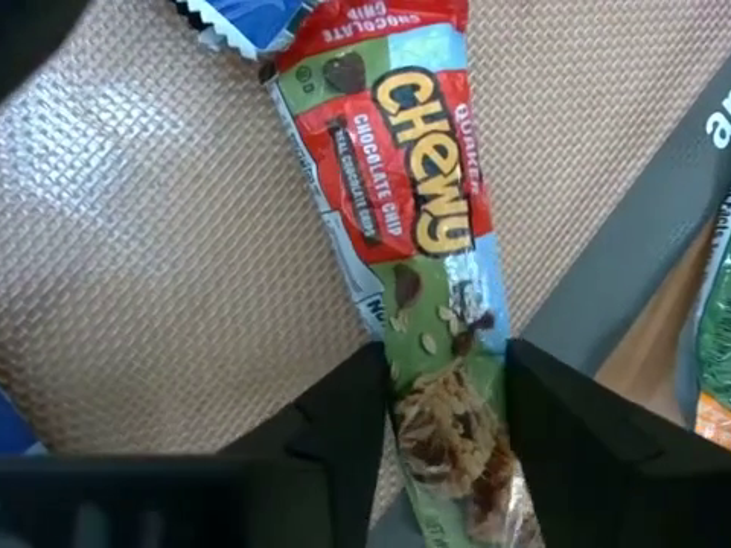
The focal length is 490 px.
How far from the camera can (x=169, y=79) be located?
99mm

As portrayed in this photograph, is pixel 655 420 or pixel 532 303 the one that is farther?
pixel 532 303

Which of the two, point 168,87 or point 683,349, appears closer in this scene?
point 168,87

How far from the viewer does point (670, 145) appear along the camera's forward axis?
0.400 ft

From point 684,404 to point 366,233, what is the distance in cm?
9.7

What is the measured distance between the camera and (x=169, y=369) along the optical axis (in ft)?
0.35

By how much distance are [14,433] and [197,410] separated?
3.1 cm

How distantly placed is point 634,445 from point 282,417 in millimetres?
47

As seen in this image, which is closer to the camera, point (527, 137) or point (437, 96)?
point (437, 96)

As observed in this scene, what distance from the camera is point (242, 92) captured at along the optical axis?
0.10m

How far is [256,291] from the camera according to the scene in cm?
10.7

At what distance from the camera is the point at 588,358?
12.5 cm

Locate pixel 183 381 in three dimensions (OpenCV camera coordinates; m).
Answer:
(-0.038, 0.023, 0.107)

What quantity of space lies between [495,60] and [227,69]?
0.06 metres

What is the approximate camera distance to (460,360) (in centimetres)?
9.5

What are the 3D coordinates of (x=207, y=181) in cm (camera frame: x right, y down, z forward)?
(-3.2, -1.9, 10.3)

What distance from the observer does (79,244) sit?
0.10 m

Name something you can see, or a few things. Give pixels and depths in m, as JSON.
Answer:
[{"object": "Chewy granola bar", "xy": [401, 229], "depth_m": 0.090}]
